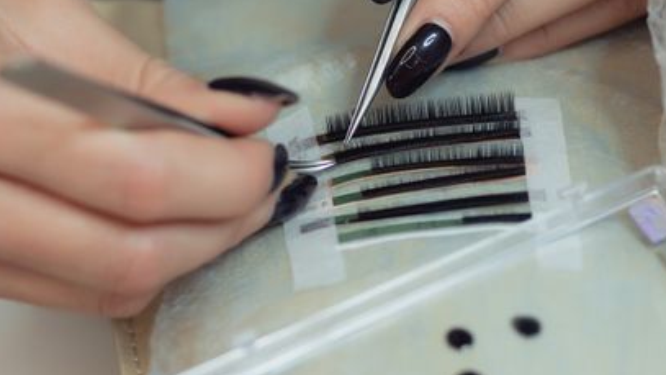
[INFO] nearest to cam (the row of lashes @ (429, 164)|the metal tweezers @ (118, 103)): the metal tweezers
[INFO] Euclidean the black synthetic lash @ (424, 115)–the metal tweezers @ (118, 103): 5 in
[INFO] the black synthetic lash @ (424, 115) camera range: 20 in
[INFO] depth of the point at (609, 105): 20 in
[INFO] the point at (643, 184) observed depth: 19 in
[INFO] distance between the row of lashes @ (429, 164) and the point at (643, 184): 3 in
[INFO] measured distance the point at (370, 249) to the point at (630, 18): 6 in
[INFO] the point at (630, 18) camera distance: 21 in
